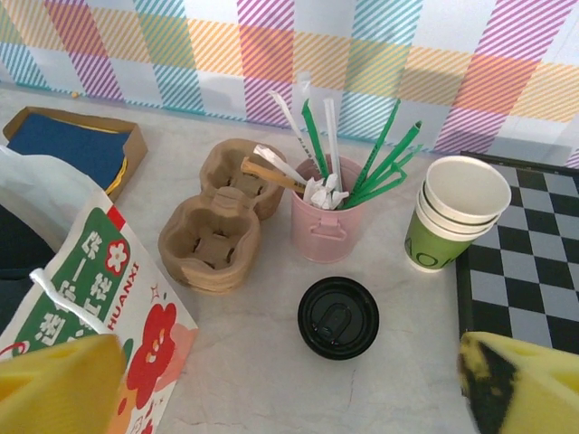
If this photo were mirrored left-to-right, would the black lid then appear to the right of the brown cup carrier?
a: no
b: yes
a
If the arm was aimed at the black lid but stopped at the brown cup carrier, on which side of its target did it miss, left or right?
a: right
b: left
b
